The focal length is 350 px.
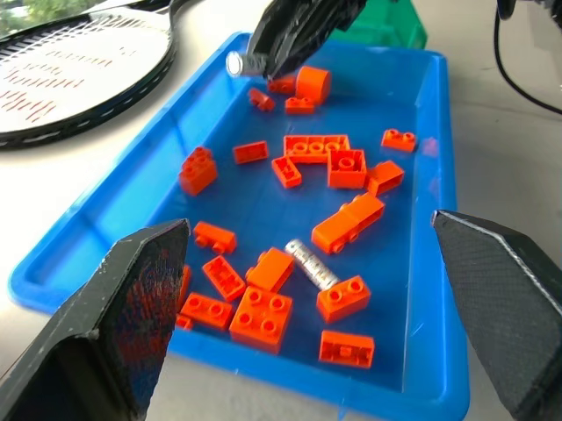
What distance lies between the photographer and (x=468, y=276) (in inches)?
3.24

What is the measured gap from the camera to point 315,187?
297 millimetres

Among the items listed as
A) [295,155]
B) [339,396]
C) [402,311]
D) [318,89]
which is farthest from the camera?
[318,89]

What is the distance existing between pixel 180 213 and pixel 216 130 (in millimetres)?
113

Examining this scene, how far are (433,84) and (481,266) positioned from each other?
307 mm

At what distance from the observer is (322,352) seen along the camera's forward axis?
20.0 centimetres

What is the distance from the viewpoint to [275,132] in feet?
1.15

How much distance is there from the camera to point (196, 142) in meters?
0.33

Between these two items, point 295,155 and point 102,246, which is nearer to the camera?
point 102,246

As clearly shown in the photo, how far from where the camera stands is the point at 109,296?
6.0 centimetres

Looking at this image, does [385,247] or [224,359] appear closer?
[224,359]

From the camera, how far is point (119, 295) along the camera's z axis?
6.1 cm

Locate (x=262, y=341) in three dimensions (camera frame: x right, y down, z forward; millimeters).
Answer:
(-11, 74, 198)

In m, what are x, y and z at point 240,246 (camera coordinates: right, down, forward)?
(-0.030, 0.026, 0.257)

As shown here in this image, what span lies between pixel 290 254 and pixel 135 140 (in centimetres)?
14.0

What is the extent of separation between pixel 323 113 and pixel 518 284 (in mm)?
328

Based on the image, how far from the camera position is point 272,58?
222 millimetres

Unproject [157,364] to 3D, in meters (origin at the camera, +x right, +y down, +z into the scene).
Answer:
(-0.027, 0.033, 0.075)

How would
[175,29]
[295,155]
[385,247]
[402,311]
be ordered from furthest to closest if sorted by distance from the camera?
[175,29]
[295,155]
[385,247]
[402,311]

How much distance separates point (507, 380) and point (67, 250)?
0.22 m

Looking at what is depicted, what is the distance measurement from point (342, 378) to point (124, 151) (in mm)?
204

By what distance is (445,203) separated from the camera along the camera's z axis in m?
0.21

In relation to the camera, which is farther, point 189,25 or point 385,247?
point 189,25
